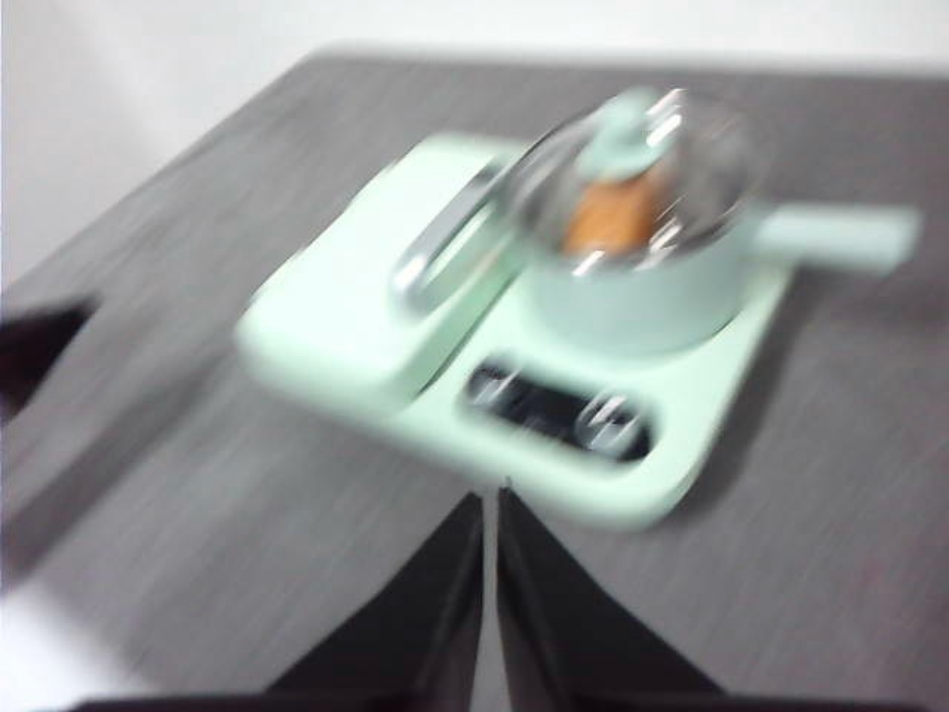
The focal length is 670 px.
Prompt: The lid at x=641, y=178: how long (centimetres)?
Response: Along its longest axis, the lid at x=641, y=178 measures 15.7 centimetres.

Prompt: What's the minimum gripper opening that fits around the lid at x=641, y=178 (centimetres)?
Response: The lid at x=641, y=178 has a width of 10.0 centimetres.

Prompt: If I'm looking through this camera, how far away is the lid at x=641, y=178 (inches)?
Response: The lid at x=641, y=178 has a depth from the camera of 16.3 inches.

